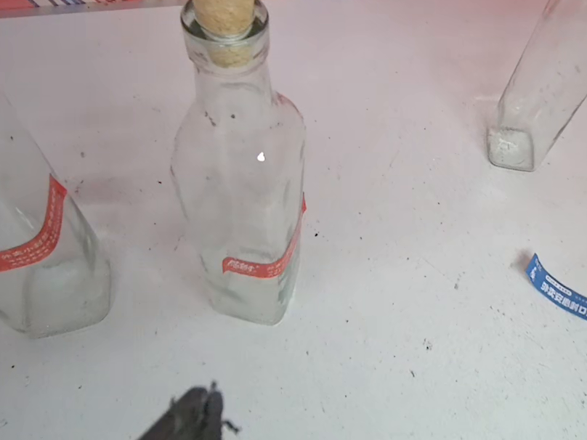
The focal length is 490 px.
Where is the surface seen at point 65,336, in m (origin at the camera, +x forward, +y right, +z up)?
(0.400, -0.148, -0.069)

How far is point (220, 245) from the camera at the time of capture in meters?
0.285

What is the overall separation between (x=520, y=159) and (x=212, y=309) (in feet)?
1.013

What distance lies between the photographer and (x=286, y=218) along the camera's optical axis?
27.3 centimetres

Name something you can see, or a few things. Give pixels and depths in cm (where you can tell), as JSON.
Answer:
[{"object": "blue label", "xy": [564, 298], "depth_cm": 39.9}, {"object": "bare glass bottle", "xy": [553, 89]}, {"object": "corked bottle", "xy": [240, 165], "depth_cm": 22.6}]

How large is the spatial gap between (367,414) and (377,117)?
0.837ft

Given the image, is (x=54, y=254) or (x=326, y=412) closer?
(x=54, y=254)

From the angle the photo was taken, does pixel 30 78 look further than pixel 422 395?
Yes

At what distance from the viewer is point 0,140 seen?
0.253 m

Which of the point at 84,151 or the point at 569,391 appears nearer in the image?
the point at 569,391

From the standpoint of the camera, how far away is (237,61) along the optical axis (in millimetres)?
180

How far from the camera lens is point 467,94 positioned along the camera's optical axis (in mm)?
499

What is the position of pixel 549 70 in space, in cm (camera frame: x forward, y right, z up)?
(35.5, 20.9, 11.4)

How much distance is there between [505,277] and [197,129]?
30.5cm

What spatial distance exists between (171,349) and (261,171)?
0.205 metres

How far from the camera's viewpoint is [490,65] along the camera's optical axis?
0.518 m

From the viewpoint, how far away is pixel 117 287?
1.359 ft

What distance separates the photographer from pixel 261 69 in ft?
0.634
